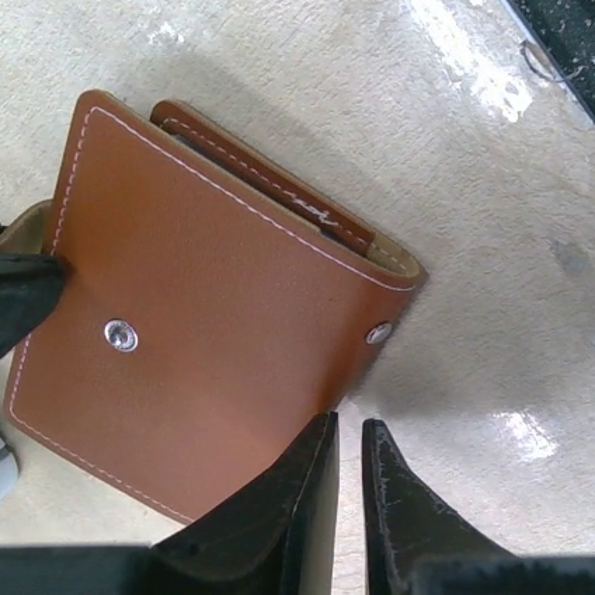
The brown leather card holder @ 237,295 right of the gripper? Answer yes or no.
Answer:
no
